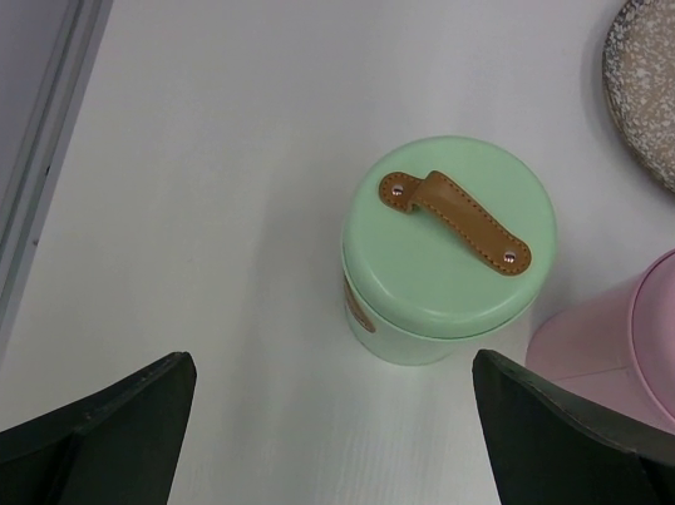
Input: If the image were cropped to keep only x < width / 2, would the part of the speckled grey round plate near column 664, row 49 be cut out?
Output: yes
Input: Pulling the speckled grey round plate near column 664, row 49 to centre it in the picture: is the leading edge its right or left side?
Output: left
